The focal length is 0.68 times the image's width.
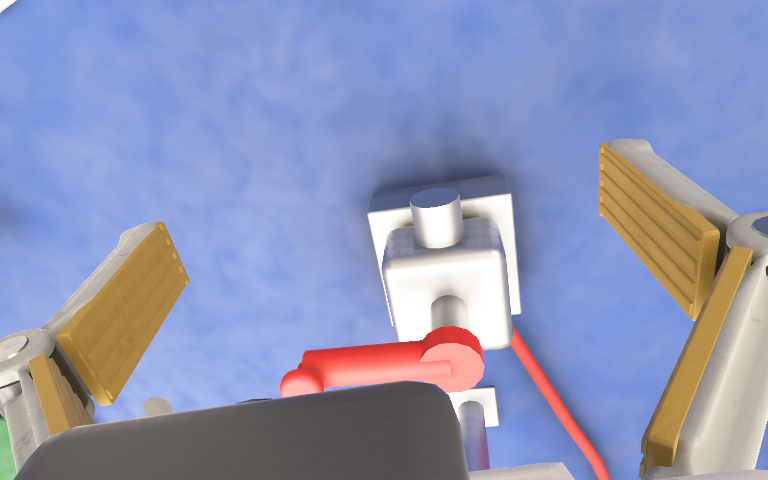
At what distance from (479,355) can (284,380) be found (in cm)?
9.6

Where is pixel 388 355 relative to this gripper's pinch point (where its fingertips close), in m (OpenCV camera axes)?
(0.004, 0.064, 0.089)

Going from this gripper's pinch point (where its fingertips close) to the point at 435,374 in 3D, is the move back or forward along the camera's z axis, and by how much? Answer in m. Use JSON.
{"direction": "forward", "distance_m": 0.086}

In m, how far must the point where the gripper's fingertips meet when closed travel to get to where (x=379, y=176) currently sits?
0.19

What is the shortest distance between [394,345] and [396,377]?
0.62 inches

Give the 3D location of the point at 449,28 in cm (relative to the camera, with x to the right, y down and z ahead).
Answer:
(3.8, -12.4, 30.9)

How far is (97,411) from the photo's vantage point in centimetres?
48.9

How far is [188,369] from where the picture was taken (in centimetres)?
45.4

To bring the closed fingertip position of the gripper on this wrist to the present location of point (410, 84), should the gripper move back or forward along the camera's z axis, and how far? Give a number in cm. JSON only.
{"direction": "forward", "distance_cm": 15.4}

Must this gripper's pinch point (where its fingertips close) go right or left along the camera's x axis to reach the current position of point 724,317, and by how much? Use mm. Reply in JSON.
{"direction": "right", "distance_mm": 59}

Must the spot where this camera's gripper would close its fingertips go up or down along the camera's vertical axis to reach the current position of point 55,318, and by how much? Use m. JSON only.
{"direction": "down", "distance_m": 0.027}

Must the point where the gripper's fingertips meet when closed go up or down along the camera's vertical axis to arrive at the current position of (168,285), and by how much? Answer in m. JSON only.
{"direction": "down", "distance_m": 0.022}

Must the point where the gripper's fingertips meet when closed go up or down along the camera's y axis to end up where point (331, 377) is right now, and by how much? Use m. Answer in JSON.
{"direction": "down", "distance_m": 0.076}

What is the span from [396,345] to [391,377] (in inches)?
0.62

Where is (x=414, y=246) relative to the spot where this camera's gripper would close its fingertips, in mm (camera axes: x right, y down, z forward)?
(19, 11, 129)

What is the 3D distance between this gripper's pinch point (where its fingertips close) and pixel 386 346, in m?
0.11

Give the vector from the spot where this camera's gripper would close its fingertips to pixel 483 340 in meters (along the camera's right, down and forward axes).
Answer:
(0.059, 0.066, 0.135)

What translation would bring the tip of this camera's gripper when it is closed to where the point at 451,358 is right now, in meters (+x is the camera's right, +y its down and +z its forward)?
(0.034, 0.064, 0.082)

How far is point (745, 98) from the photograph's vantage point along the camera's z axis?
313 mm

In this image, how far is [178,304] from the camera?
0.42 meters
